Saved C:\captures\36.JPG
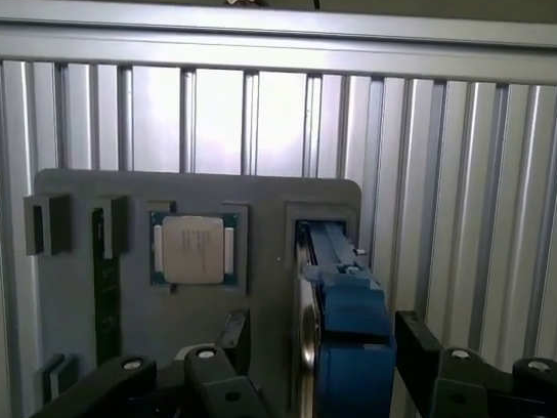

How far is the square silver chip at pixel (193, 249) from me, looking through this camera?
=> 0.243 meters
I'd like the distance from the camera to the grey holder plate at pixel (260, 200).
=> 0.251 meters
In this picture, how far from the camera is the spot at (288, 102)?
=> 0.251 meters
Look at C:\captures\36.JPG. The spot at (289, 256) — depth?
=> 0.257 meters
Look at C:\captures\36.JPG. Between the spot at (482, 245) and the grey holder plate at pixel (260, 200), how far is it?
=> 0.150 meters
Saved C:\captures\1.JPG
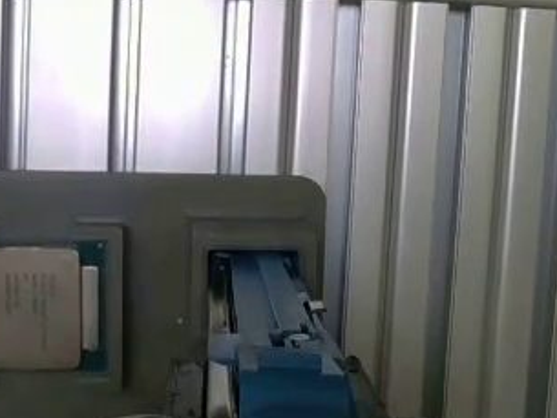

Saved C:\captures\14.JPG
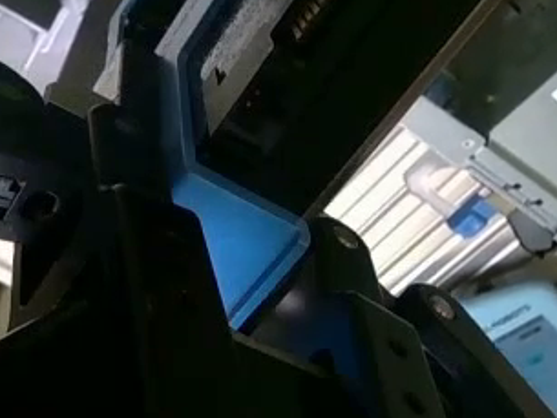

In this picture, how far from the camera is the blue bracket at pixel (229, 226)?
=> 0.119 meters
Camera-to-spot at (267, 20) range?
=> 0.121 meters
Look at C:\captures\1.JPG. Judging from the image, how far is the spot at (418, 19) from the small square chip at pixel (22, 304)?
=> 0.169 meters
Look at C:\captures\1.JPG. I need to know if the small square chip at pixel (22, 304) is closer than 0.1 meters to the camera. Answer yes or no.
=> No
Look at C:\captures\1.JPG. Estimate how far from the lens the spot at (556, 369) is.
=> 0.282 meters
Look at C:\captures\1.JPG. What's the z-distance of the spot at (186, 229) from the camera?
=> 0.249 meters
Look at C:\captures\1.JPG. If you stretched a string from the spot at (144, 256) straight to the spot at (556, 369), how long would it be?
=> 0.159 meters
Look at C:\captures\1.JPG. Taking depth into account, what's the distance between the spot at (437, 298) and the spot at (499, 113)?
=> 0.071 meters
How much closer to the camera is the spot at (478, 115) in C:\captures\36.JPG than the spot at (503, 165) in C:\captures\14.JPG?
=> 0.073 meters
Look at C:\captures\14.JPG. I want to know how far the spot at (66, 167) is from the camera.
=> 0.100 meters
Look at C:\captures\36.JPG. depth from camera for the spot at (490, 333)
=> 0.271 meters
